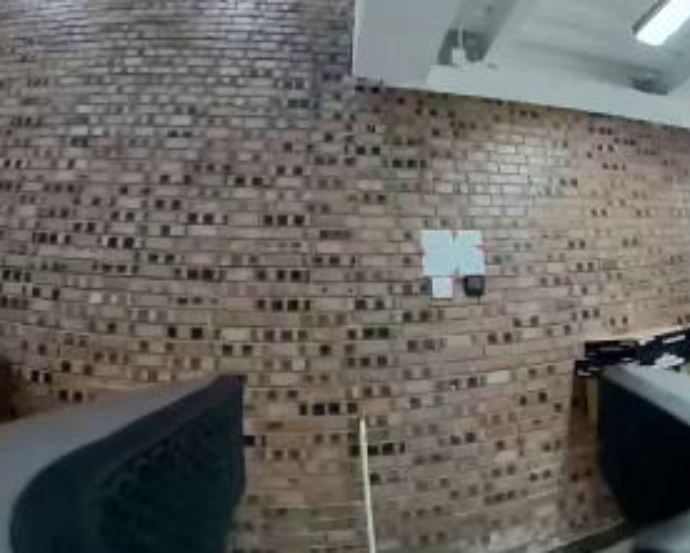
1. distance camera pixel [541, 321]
I'd estimate 1.64 metres.
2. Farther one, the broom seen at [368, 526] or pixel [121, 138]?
It's pixel [121, 138].
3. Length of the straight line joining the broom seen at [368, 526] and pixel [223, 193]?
Estimated: 1.46 metres.
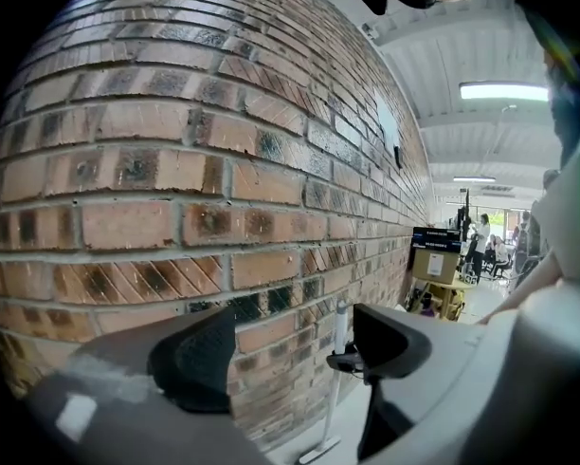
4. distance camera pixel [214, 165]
I'd estimate 0.15 metres.
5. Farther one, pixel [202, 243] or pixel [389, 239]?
It's pixel [389, 239].
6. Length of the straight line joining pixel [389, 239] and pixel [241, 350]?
Estimated: 0.61 metres.
